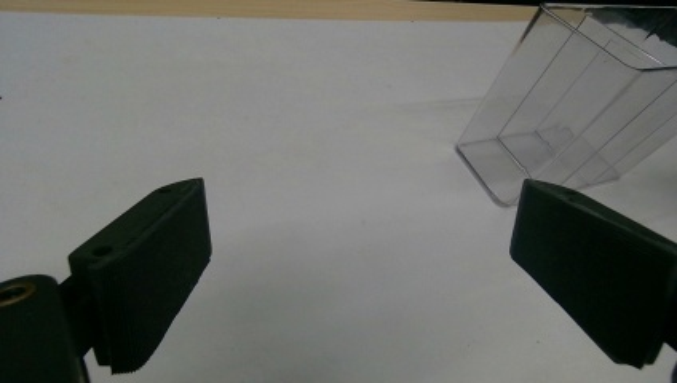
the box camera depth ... 170mm
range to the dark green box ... Not visible
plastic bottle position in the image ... Not in frame
